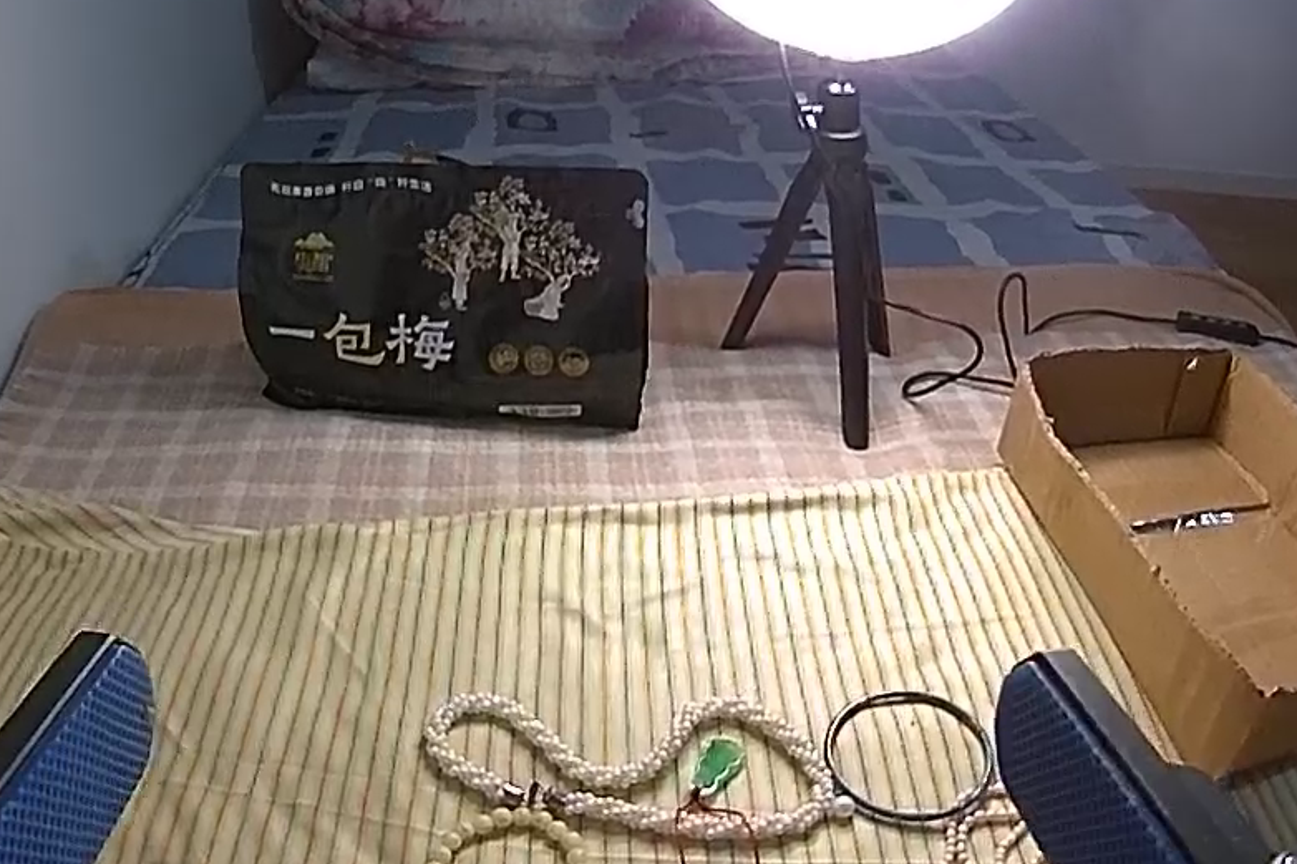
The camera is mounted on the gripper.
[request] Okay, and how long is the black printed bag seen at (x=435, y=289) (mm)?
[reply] 236 millimeters
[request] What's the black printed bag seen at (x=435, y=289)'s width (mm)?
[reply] 144 millimeters
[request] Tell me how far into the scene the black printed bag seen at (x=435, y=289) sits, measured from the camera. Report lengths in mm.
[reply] 566 millimeters
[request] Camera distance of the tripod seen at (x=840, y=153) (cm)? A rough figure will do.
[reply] 55 centimeters
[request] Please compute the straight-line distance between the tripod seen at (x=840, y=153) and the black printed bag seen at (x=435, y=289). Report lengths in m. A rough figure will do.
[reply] 0.24 meters
